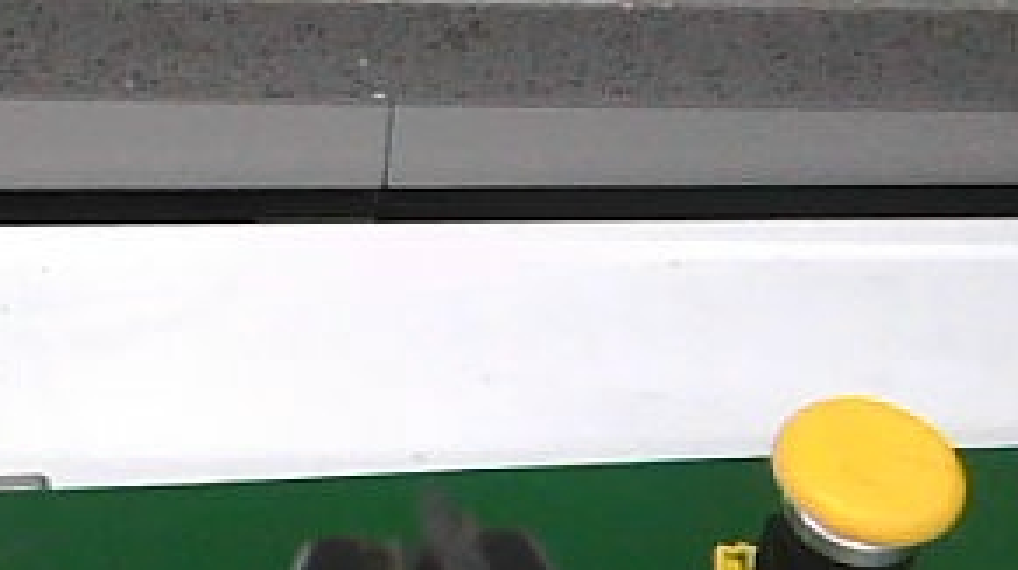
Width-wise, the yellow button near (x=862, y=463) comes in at 38 mm.
